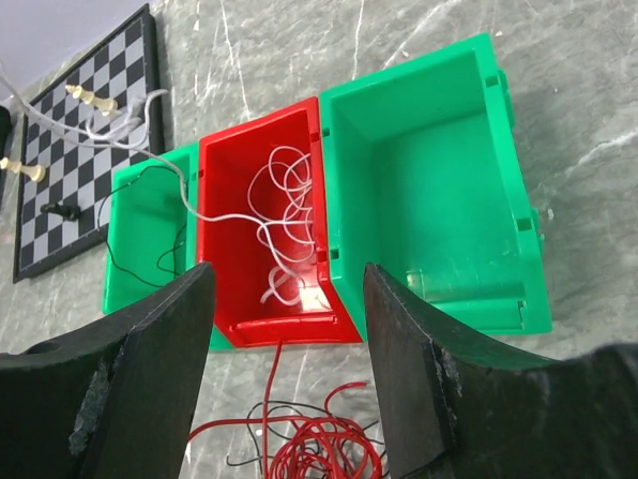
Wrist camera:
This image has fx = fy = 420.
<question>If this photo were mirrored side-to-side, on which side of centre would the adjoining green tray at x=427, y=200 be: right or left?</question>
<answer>left</answer>
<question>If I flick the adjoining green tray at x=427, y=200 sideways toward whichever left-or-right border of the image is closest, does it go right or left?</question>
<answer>right</answer>
